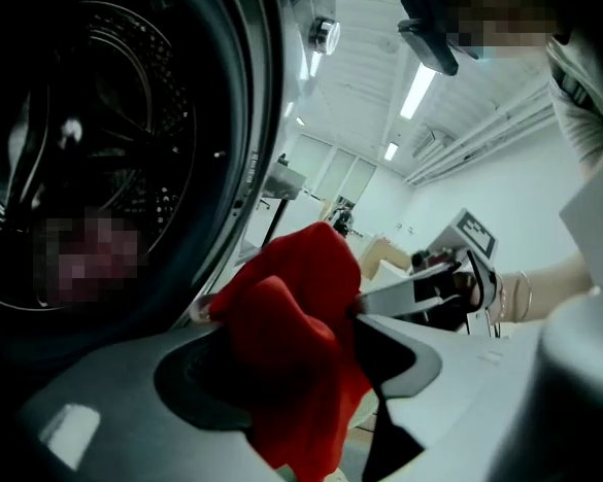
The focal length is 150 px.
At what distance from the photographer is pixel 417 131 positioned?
2.196m

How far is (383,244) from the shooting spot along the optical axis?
216.3 cm

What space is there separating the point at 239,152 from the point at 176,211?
156 millimetres

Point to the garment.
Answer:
[290, 342]

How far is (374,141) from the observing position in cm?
360.9

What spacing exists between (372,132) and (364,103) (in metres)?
1.040

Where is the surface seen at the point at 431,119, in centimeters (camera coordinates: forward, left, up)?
(169.7, -212.3, 202.7)

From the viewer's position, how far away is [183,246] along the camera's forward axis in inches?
8.53

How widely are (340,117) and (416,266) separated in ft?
15.062

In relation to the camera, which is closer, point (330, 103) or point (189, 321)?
point (189, 321)

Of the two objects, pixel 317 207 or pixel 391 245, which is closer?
pixel 391 245

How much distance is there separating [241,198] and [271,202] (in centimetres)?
303.1

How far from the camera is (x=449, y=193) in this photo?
2086mm

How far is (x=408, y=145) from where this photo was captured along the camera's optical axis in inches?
111.98

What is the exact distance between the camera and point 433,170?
266.7cm

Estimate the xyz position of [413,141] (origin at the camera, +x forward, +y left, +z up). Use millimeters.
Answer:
(2574, -2418, 2183)

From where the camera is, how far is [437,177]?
2.762m

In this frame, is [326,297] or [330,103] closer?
[326,297]
